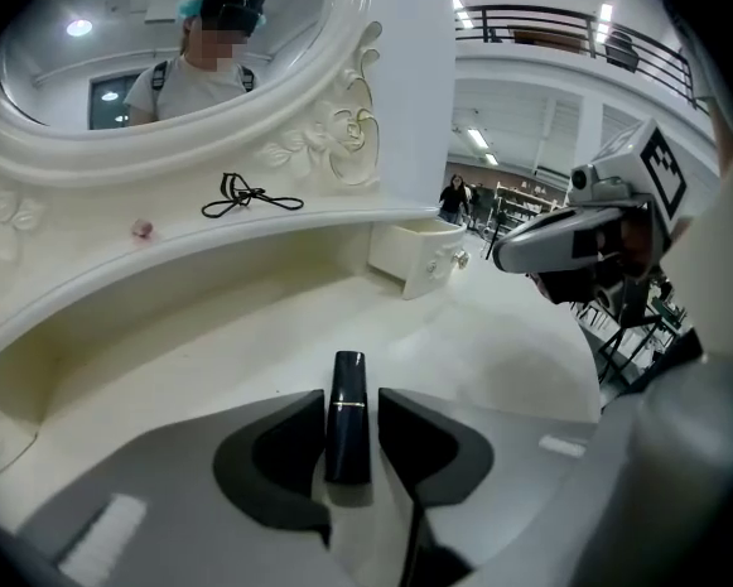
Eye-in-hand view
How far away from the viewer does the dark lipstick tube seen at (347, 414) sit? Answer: The depth of the dark lipstick tube seen at (347, 414) is 94 mm.
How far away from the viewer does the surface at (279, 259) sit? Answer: The depth of the surface at (279, 259) is 231 mm.
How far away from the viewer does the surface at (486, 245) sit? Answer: The depth of the surface at (486, 245) is 3271 mm.
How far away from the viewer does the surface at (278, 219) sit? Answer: The depth of the surface at (278, 219) is 123 mm.
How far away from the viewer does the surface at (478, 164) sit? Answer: The depth of the surface at (478, 164) is 3336 mm.
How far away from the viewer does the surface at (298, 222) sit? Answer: The depth of the surface at (298, 222) is 134 mm.
